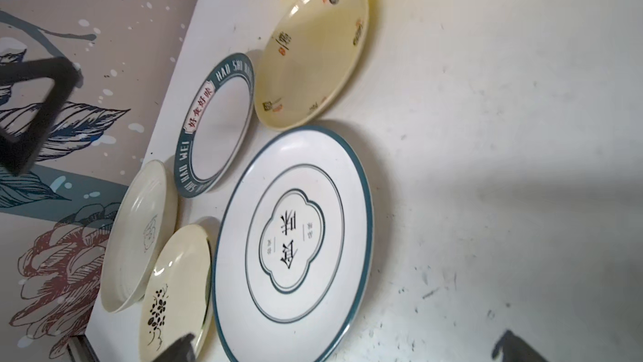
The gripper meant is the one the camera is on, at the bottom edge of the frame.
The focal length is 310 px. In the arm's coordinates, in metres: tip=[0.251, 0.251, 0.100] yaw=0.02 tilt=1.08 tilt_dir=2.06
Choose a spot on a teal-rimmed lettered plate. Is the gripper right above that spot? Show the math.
Teal-rimmed lettered plate: pixel (220, 110)
Where the gripper would land: (460, 343)
Error right in the image ≈ -0.275 m
Error up in the image ≈ 0.254 m
Image right, in the arm's axes = (cos(yaw), sin(yaw)) = (cos(0.02), sin(0.02)) = (1.000, 0.020)
Image up, in the arm's axes = (-sin(yaw), cos(yaw)) = (-0.020, 1.000)
Move = error right × image right + error up × image up = -0.275 × (1.000, 0.020) + 0.254 × (-0.020, 1.000) = (-0.280, 0.248) m
Goal = tip + move = (0.251, 0.251) + (-0.280, 0.248) = (-0.029, 0.499) m
Distance to move = √((-0.280)² + 0.248²) = 0.374 m
Lined up (within 0.02 m)? 0.374 ≥ 0.02, so no
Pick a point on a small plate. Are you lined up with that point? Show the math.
Small plate: pixel (318, 37)
Where the gripper would land: (460, 343)
Error right in the image ≈ -0.100 m
Error up in the image ≈ 0.258 m
Image right, in the arm's axes = (cos(yaw), sin(yaw)) = (cos(0.02), sin(0.02)) = (1.000, 0.020)
Image up, in the arm's axes = (-sin(yaw), cos(yaw)) = (-0.020, 1.000)
Move = error right × image right + error up × image up = -0.100 × (1.000, 0.020) + 0.258 × (-0.020, 1.000) = (-0.105, 0.256) m
Goal = tip + move = (0.251, 0.251) + (-0.105, 0.256) = (0.146, 0.507) m
Distance to move = √((-0.105)² + 0.256²) = 0.277 m
Lined up (within 0.02 m)? 0.277 ≥ 0.02, so no
